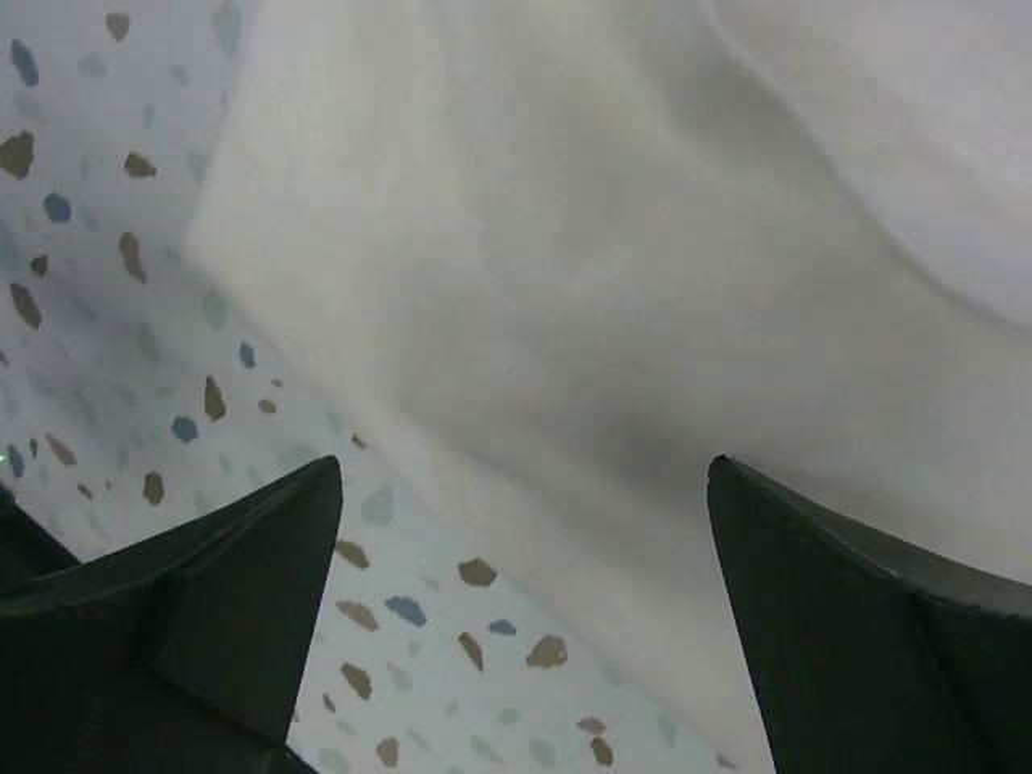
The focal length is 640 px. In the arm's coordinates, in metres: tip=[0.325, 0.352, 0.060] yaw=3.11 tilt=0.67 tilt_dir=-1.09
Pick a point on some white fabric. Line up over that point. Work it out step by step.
White fabric: at (539, 233)
Spot straight below the gripper: (582, 412)
Gap right in the image ≈ -0.013 m
Gap up in the image ≈ 0.053 m
Image right, in the arm's axes = (cos(yaw), sin(yaw)) = (cos(3.11), sin(3.11)) = (-1.000, 0.032)
Image up, in the arm's axes = (-sin(yaw), cos(yaw)) = (-0.032, -1.000)
Move = gap right × image right + gap up × image up = -0.013 × (-1.000, 0.032) + 0.053 × (-0.032, -1.000) = (0.011, -0.053) m
Goal = tip + move = (0.325, 0.352) + (0.011, -0.053) = (0.336, 0.299) m
Distance to move = √(0.011² + (-0.053)²) = 0.054 m
Lined up to begin with (within 0.02 m)? 0.054 ≥ 0.02, so no
